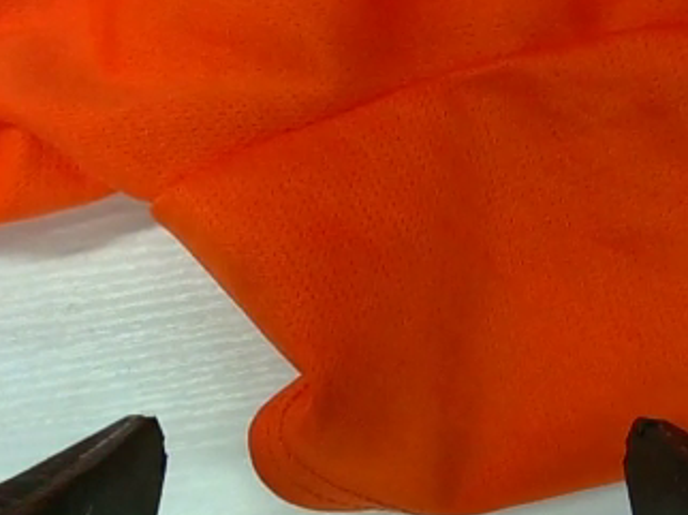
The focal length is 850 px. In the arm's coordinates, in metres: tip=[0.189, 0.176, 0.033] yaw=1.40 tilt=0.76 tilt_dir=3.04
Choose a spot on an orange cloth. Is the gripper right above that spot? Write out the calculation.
Orange cloth: at (548, 116)
Where the gripper would land: (390, 438)
Error right in the picture ≈ 0.029 m
Error up in the picture ≈ 0.058 m
Picture right, in the arm's axes = (cos(yaw), sin(yaw)) = (cos(1.40), sin(1.40)) = (0.170, 0.985)
Picture up, in the arm's axes = (-sin(yaw), cos(yaw)) = (-0.985, 0.170)
Move = error right × picture right + error up × picture up = 0.029 × (0.170, 0.985) + 0.058 × (-0.985, 0.170) = (-0.052, 0.038) m
Target = tip + move = (0.189, 0.176) + (-0.052, 0.038) = (0.137, 0.214) m
Length of the move = √((-0.052)² + 0.038²) = 0.064 m
Lined up (within 0.02 m)? 0.064 ≥ 0.02, so no
